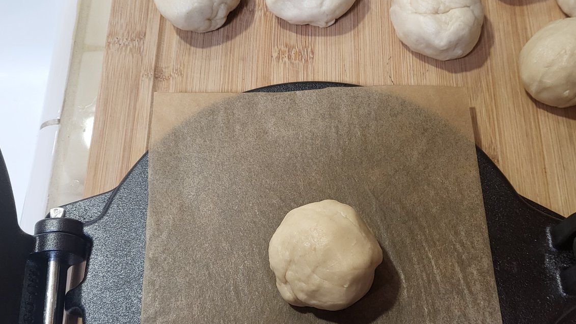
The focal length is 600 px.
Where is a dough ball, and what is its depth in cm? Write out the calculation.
Position in the image: (324, 256)
Edge pixels: (270, 257), (382, 254)
Size in the image = √((382 - 270)² + (257 - 254)²) = 112 px
True size ≈ 5.6 cm
Depth = focal length × true size / size in the image = 600 × 5.6 / 112 = 30.0 cm
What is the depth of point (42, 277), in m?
0.307
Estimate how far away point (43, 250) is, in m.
0.304
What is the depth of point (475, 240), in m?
0.320
